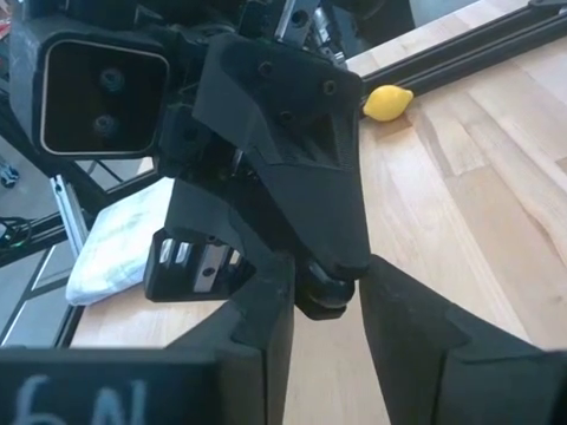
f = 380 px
Is point (360, 393) further away from the camera than point (477, 99)? Return JSON. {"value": false}
Of the two, point (367, 371) and point (297, 108), which is closest to the camera? Return JSON. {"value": "point (297, 108)"}
Can you tell how far point (39, 189) is from the camera in m? Return JSON. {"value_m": 3.023}
Checking: how far is point (1, 91) from my camera right now in m? Return JSON. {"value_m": 0.476}
How far is point (360, 393) from point (297, 108) in m? Return JSON. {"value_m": 0.231}
Measure how far point (39, 189) and point (352, 200) are from each other. Answer in m. Return JSON. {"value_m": 3.495}
Estimate the camera's range to point (352, 200). Answer in m. Return JSON. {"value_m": 0.108}
